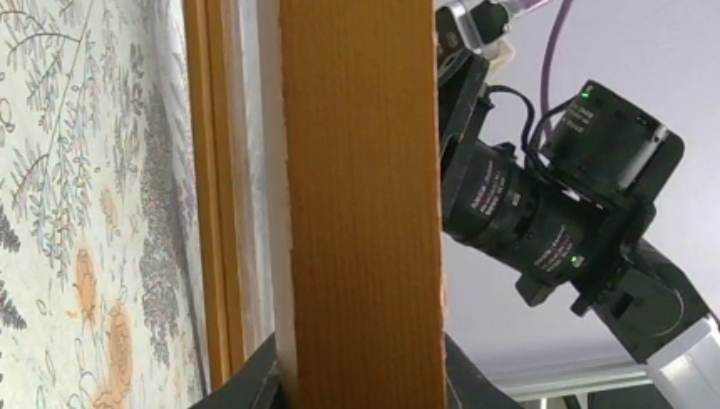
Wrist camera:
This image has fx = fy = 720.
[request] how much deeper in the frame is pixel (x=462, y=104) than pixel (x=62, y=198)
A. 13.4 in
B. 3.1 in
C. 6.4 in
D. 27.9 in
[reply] C
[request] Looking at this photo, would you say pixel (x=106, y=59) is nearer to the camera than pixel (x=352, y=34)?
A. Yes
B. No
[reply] B
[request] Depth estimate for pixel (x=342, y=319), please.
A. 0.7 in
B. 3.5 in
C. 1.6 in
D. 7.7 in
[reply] B
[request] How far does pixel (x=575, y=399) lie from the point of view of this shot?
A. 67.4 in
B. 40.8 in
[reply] B
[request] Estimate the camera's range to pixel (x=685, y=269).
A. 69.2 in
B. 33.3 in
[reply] B
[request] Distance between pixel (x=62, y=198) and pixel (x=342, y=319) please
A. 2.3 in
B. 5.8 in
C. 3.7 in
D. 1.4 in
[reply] B
